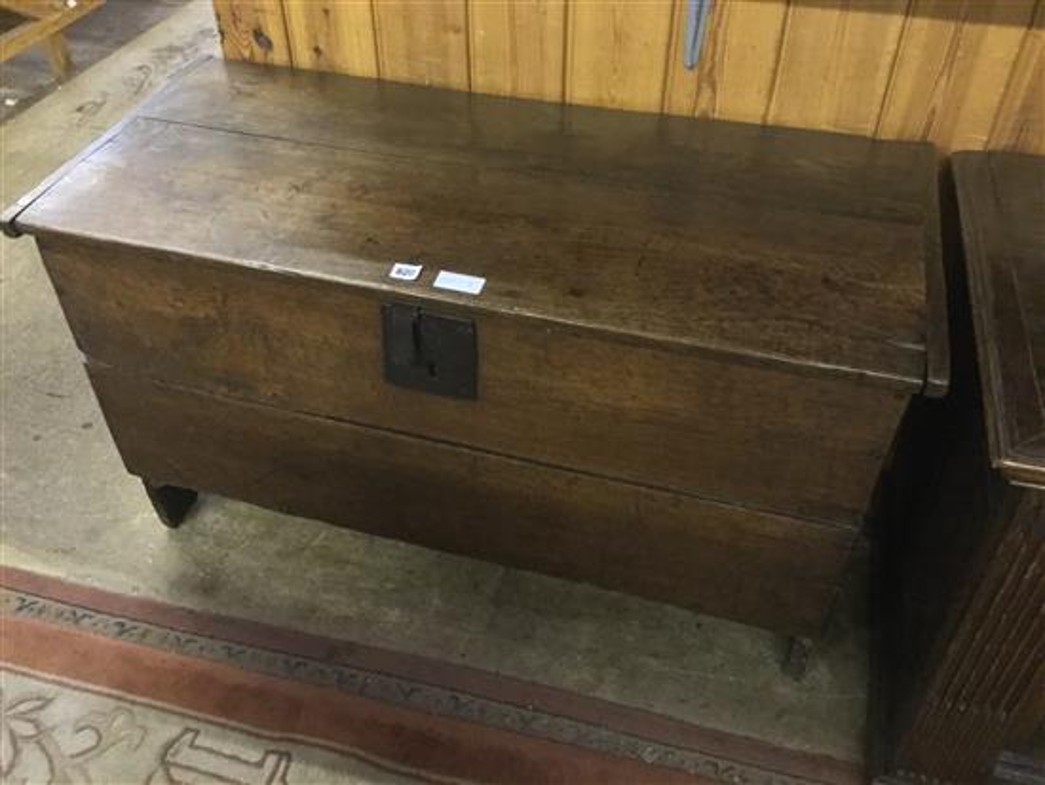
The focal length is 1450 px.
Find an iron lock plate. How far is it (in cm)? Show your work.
Position in the image: (430, 350)
Edge pixels: (382, 318), (475, 382)
Size in pixels = √((475 − 382)² + (382 − 318)²) = 113 px
Actual size ≈ 15.0 cm
Depth = focal length × actual size ÷ size in pixels = 1450 × 15.0 ÷ 113 = 192.5 cm
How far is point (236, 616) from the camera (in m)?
2.304
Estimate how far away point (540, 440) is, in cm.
198.9
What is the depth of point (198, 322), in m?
2.032
